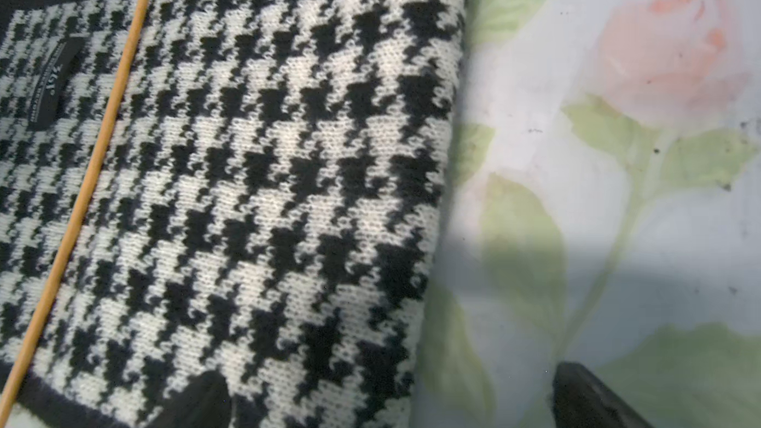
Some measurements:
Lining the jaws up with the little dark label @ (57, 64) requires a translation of 0.193 meters to the left and 0.044 meters up.
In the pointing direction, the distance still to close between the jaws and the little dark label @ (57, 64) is 0.156 meters.
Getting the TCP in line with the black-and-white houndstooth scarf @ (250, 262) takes 0.048 meters to the left and 0.000 meters up.
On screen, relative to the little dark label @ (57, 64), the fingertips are lower.
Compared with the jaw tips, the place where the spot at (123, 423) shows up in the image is lower.
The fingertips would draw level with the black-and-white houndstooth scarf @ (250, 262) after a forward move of 0.043 meters.
